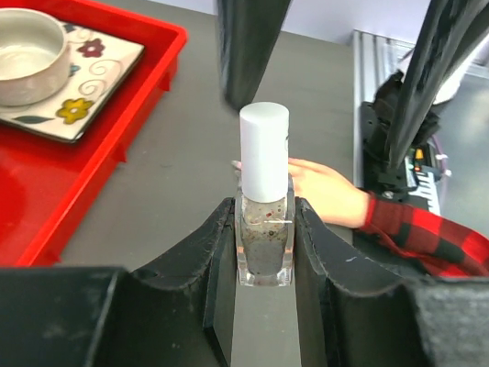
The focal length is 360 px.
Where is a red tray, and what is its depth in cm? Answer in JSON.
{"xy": [39, 183], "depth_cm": 44.7}
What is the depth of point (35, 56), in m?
0.519
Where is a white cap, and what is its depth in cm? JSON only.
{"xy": [263, 119], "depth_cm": 10.7}
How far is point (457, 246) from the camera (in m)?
0.438
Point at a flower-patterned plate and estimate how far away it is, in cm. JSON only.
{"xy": [103, 59], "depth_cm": 55.0}
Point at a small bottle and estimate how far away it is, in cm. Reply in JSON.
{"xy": [263, 206], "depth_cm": 12.0}
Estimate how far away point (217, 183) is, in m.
0.492
